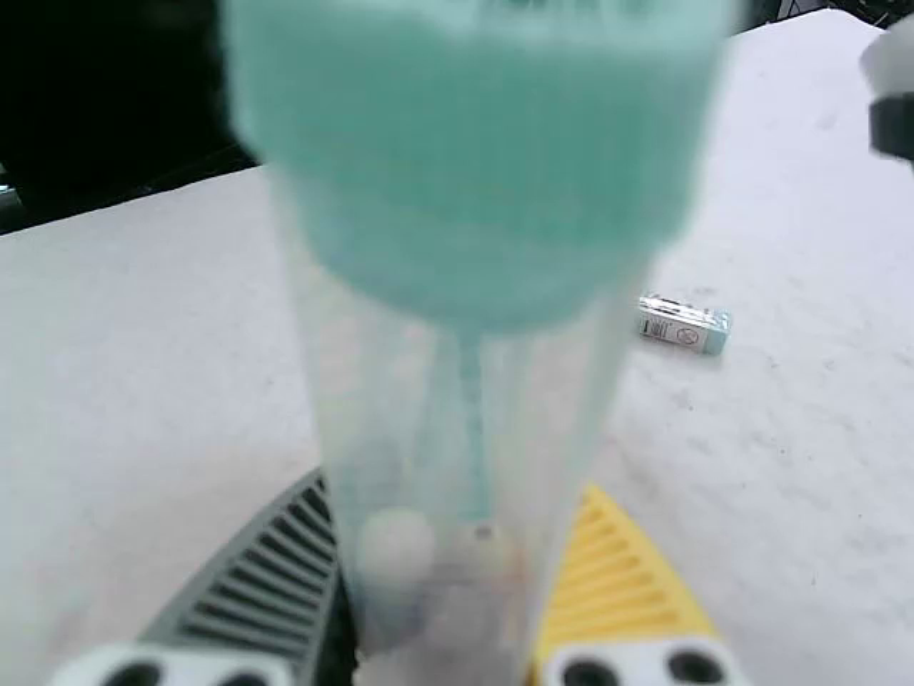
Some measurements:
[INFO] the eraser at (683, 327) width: 20 mm
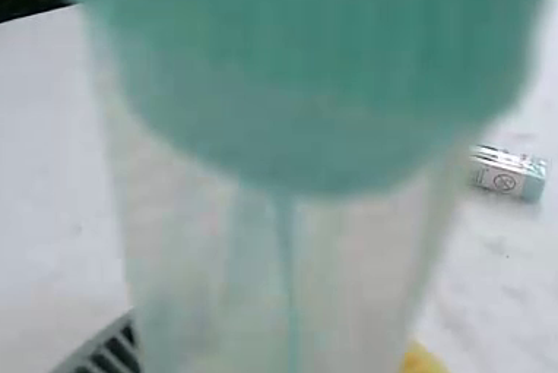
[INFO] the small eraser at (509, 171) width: 20 mm
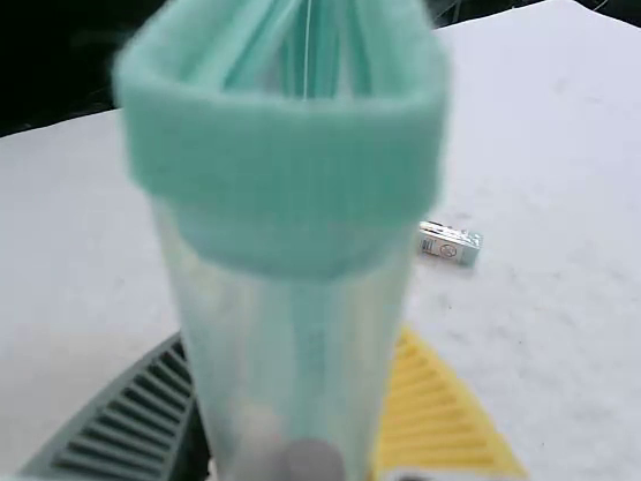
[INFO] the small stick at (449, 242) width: 20 mm
